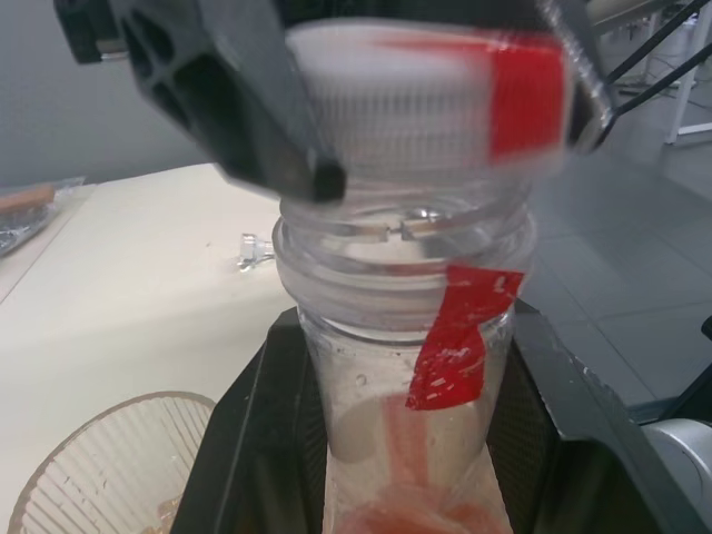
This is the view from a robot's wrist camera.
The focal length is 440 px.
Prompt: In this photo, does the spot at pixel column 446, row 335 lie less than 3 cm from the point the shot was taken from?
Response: Nope

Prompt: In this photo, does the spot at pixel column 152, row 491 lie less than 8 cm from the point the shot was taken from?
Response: Nope

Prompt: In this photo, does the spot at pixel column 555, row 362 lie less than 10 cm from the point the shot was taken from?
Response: Yep

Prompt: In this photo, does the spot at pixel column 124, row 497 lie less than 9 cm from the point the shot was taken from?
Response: Nope

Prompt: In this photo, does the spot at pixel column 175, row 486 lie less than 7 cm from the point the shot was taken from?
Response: Nope

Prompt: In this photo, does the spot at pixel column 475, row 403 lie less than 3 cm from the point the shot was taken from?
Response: Nope

